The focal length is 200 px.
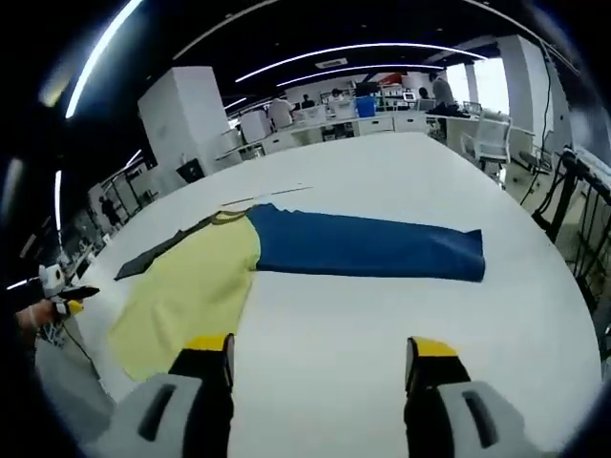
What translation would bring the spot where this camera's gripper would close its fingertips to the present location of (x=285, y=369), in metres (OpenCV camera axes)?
(-0.038, 0.057, 0.022)

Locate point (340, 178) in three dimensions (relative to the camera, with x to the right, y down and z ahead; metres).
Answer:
(0.058, -0.153, 0.467)

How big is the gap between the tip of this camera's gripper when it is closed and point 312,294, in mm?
88

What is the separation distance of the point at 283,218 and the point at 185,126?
2849 mm

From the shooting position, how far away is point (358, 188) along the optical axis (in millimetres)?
399

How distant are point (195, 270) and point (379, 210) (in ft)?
1.07

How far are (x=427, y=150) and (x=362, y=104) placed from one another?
6.168 ft

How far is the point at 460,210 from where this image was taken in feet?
0.85

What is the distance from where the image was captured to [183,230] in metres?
0.49

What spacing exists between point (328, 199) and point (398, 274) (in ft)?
0.75

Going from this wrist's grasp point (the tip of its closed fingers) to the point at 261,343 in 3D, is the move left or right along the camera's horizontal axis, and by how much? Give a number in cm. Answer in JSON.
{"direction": "left", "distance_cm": 6.6}

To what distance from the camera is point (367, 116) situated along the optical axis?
6.449 feet

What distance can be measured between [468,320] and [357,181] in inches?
14.29

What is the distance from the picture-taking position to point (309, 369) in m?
0.15

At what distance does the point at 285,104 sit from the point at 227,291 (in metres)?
4.43

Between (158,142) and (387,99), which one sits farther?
(387,99)

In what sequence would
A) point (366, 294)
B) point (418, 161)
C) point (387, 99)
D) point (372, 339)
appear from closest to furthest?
point (372, 339) < point (366, 294) < point (418, 161) < point (387, 99)

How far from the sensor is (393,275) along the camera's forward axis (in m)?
0.21

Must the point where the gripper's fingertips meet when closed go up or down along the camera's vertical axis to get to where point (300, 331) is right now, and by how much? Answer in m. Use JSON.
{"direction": "down", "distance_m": 0.031}

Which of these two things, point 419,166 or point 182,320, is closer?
point 182,320

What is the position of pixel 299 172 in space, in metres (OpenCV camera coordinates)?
(-0.053, -0.216, 0.592)

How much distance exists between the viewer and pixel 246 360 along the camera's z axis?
163 mm

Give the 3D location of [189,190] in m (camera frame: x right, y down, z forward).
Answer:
(-0.764, -0.314, 1.008)

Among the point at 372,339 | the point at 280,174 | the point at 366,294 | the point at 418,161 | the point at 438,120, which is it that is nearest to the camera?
the point at 372,339

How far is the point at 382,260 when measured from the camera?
225 mm

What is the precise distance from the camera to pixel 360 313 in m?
0.18
